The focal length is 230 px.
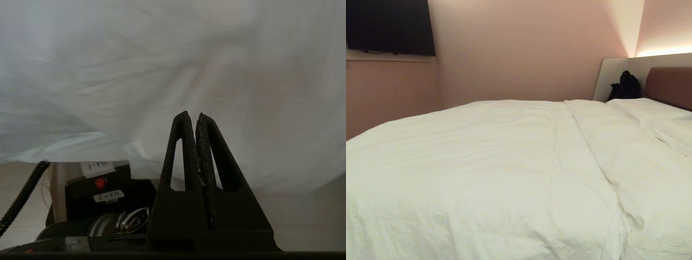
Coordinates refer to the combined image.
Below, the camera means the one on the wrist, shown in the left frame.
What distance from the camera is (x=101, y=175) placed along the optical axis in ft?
2.296

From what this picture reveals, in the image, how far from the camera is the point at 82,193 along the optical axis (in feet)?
2.387

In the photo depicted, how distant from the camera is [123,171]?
68.5cm

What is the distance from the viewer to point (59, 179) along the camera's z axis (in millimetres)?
745
